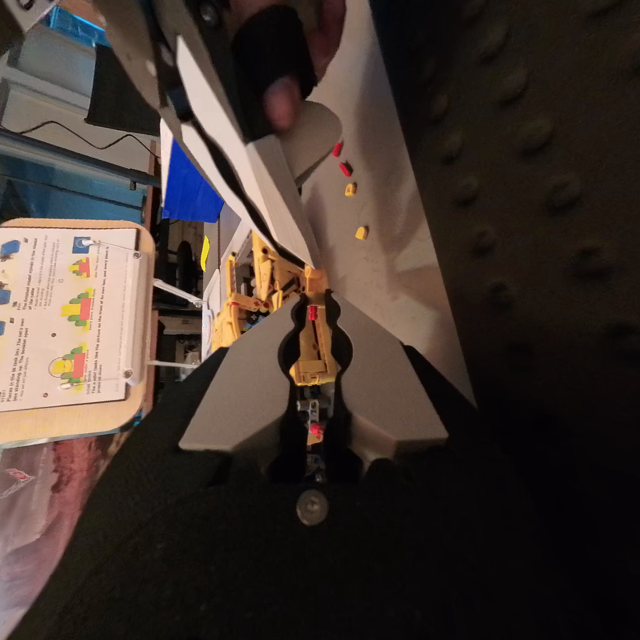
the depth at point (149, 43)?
4.3 inches

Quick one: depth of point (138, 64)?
5.1 inches

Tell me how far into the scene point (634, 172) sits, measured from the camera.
2.6 inches

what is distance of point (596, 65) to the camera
2.8 inches

